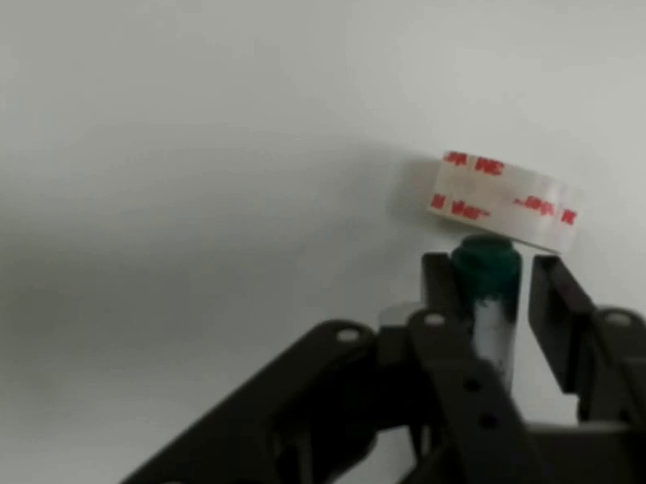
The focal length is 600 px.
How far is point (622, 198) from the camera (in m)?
0.21
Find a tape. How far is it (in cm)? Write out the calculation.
Location: (492, 194)
Edge pixels: (437, 178), (580, 223)
Size in the image = sqrt((580 - 437)^2 + (223 - 178)^2) = 150 px
True size ≈ 4.3 cm
Distance from the camera = focal length * true size / size in the image = 600 * 4.3 / 150 = 17.2 cm
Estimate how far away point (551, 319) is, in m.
0.15
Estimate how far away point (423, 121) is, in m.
0.19
